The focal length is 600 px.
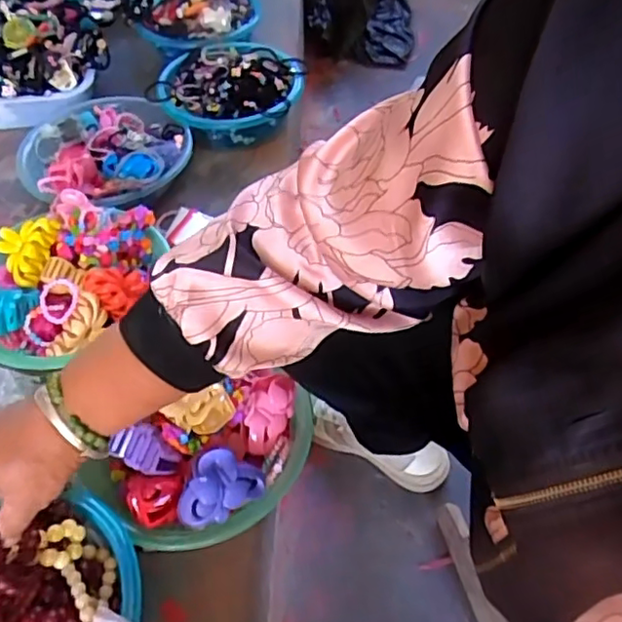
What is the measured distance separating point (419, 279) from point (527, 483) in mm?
116

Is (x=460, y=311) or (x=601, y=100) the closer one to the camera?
(x=601, y=100)

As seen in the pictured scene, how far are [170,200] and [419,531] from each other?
0.564 meters

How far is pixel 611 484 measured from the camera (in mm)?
233

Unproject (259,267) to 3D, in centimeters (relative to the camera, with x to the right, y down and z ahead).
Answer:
(-3.1, -2.6, 36.2)

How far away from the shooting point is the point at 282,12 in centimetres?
125.8

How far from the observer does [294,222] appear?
37.7cm

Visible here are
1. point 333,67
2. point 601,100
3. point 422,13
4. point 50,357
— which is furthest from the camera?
point 422,13

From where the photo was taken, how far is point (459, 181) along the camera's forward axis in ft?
0.874

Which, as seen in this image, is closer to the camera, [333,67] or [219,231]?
[219,231]

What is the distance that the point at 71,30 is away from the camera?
97.7 centimetres

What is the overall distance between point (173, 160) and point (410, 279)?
24.29 inches

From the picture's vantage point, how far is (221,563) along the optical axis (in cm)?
59.8

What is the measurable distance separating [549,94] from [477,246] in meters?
0.120

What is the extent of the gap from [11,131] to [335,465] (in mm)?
763

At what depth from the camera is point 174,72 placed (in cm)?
95.6

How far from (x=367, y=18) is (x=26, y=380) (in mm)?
1198

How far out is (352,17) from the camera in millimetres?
1413

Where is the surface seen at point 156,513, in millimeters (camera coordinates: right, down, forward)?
(-135, 176, 533)

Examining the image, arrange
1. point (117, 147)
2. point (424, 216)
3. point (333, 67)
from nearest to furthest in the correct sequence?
point (424, 216) < point (117, 147) < point (333, 67)

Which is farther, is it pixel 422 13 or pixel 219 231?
pixel 422 13

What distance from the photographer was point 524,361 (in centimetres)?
25.8

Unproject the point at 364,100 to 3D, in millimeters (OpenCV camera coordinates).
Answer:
(124, -493, 1400)
